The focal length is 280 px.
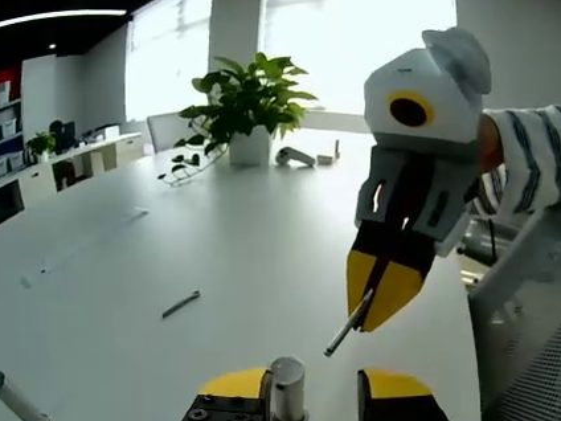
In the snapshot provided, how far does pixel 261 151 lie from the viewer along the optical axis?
2.814ft

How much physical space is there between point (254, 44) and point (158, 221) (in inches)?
98.00

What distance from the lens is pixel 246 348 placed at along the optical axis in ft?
0.734

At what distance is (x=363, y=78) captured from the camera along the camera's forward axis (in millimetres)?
2153

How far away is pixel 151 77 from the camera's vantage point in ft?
10.461

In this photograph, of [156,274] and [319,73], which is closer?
[156,274]

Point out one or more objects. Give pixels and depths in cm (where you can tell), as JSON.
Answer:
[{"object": "white cylinder", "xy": [23, 403]}, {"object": "loose cotter pin", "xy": [180, 306], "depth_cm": 27.4}, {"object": "thin cotter pin", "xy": [344, 327]}, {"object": "short upright metal pin", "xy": [287, 392], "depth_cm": 12.8}]

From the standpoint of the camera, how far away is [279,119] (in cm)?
76.8

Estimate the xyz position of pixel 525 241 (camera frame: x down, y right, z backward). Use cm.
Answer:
(2.4, 26.4, -21.5)

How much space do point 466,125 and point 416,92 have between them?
0.117ft

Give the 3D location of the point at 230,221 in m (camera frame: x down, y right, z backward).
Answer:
(0.018, -0.085, -0.476)

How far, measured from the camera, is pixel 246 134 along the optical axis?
0.761 meters

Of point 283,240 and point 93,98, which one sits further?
point 93,98

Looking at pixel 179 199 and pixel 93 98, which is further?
pixel 93 98

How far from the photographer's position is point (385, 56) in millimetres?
1999

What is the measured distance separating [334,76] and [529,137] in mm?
2392

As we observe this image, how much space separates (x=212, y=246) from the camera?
1.297 ft

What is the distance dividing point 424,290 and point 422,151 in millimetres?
195
